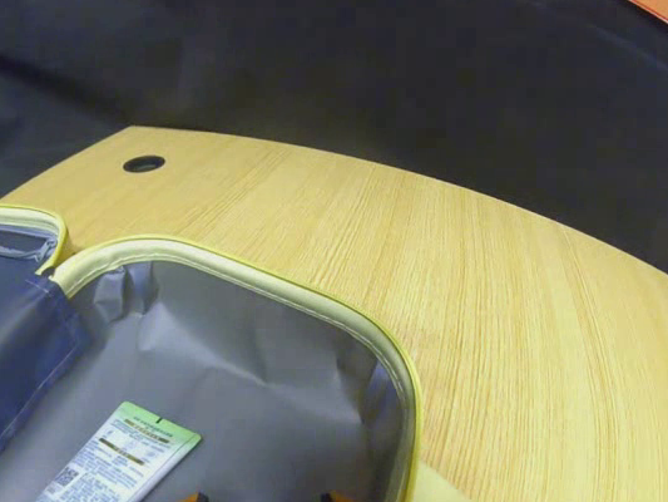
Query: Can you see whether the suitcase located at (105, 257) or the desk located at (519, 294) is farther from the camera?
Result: The desk is farther.
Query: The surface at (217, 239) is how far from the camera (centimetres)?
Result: The camera is 33.7 centimetres from the surface at (217, 239).
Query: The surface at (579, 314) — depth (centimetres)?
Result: Roughly 33.3 centimetres from the viewpoint.
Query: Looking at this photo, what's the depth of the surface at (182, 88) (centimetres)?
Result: 47.6 centimetres from the camera.
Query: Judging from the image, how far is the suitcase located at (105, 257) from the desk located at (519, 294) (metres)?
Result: About 0.328 metres, straight-line.
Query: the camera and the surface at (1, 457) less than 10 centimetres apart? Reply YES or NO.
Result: NO
